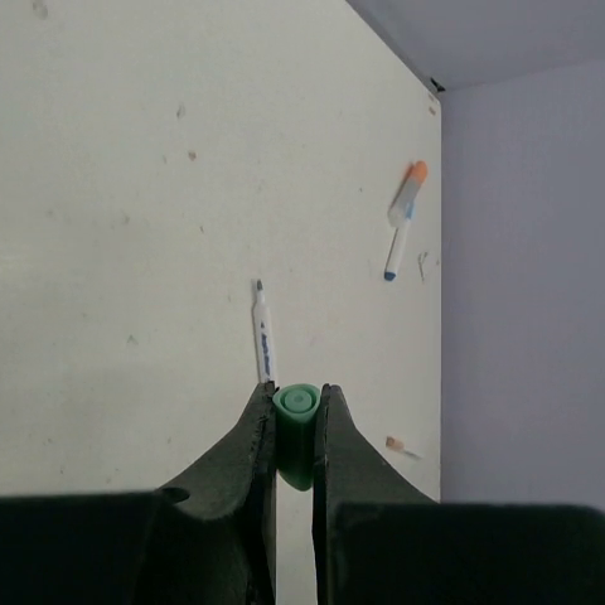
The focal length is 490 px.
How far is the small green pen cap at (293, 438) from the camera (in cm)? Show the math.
Actual size: about 2.6 cm
Edge pixels: (289, 484), (298, 384)
Apparent size = sqrt((298 - 289)^2 + (484 - 384)^2) = 100 px
Distance = focal length * actual size / apparent size = 490 * 2.6 / 100 = 12.7 cm
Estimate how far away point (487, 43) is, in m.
0.652
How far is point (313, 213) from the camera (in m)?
0.448
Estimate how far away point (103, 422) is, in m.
0.265
